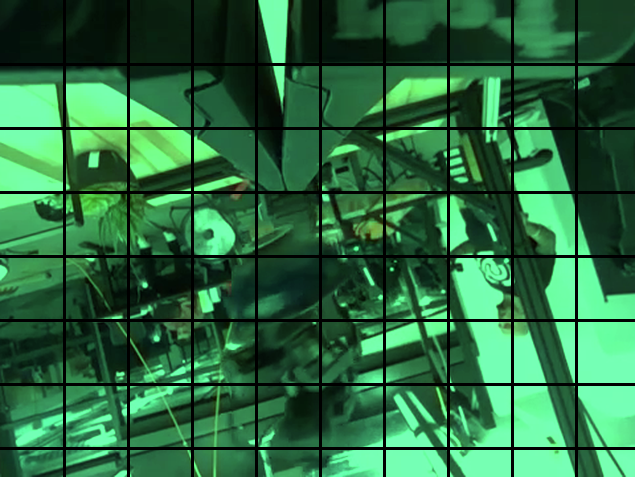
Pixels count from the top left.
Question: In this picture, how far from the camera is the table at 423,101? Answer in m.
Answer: 0.8

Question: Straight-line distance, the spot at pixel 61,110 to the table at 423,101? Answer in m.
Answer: 0.6

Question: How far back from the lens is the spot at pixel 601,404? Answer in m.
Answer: 3.5

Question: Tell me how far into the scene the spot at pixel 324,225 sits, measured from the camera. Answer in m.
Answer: 1.9

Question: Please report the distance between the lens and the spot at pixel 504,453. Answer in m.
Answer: 3.6

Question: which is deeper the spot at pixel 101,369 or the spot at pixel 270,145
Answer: spot at pixel 101,369

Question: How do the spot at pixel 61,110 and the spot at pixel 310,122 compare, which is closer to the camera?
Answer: spot at pixel 310,122

